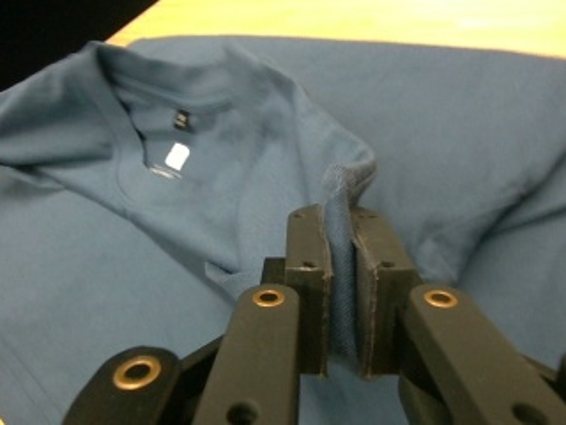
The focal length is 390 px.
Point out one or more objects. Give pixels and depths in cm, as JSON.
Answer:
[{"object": "fabric", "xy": [473, 114], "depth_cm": 20.7}]

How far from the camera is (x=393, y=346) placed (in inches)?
3.08

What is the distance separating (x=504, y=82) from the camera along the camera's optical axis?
0.695 ft

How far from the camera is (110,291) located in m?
0.23

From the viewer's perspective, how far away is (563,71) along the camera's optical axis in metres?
0.20

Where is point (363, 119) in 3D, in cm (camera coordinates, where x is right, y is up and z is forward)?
(5.0, 5.7, 23.6)

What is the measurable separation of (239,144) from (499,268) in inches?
6.40

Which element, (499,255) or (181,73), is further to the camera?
(181,73)

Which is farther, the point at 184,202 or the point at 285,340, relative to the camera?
the point at 184,202

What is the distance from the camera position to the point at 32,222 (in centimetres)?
30.9

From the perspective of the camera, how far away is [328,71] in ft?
0.92

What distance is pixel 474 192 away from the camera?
177mm

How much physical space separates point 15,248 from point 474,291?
1.020 ft

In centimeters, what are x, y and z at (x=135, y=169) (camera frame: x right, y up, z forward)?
(-10.7, 3.2, 28.4)

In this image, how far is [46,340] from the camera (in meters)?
0.22

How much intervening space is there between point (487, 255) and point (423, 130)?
0.08 m

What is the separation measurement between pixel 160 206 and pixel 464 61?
21.3 centimetres

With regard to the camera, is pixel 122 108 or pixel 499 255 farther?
pixel 122 108
